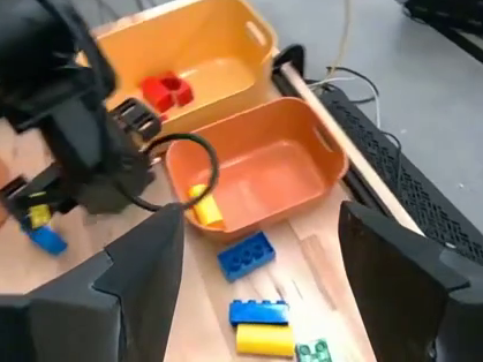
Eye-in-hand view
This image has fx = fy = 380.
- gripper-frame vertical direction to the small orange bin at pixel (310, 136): Down
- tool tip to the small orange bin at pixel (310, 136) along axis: 39.8 cm
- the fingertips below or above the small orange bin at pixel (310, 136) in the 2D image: Below
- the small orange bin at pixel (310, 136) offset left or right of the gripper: Right by 11.2 cm
